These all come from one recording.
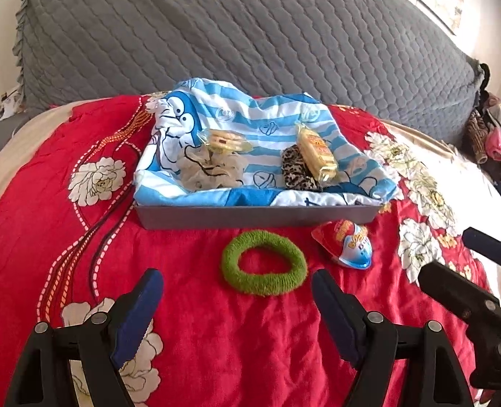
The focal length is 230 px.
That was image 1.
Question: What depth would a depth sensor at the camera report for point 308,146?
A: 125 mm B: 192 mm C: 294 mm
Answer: C

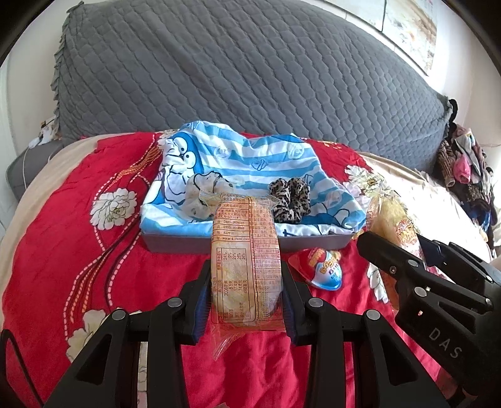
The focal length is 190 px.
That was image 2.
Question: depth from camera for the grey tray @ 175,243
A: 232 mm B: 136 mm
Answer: A

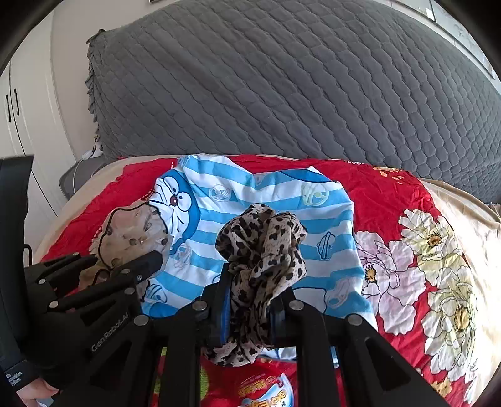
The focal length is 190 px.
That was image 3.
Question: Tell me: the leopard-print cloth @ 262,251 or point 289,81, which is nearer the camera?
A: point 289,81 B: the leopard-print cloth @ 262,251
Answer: B

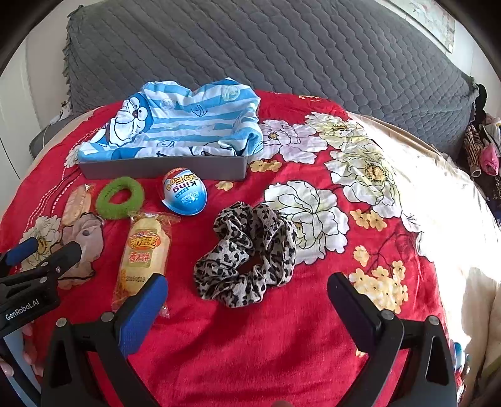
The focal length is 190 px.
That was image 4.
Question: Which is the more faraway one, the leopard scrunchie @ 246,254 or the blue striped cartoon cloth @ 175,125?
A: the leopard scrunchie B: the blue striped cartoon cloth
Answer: B

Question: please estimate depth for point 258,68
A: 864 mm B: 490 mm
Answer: B

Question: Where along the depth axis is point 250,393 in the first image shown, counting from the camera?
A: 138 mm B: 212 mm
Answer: A

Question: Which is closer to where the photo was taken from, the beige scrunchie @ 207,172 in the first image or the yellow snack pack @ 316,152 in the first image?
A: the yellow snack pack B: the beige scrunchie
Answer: B

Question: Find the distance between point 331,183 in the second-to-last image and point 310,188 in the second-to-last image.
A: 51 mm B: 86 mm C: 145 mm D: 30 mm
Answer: D

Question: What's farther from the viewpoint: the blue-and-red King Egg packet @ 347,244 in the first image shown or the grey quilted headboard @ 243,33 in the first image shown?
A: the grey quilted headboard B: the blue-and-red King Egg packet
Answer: A

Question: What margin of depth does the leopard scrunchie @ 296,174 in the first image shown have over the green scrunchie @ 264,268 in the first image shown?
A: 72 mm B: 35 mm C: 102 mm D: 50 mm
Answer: A

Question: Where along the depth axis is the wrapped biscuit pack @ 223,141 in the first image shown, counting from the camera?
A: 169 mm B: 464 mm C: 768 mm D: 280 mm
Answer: D

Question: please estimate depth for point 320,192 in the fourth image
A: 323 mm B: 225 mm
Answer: B

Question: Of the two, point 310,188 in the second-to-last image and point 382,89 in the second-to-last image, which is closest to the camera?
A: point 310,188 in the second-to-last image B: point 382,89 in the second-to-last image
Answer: A

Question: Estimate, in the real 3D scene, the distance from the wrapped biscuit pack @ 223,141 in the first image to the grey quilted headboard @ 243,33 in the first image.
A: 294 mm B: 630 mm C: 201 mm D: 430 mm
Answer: D

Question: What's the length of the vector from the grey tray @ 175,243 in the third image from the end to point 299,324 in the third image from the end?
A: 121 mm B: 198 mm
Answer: B

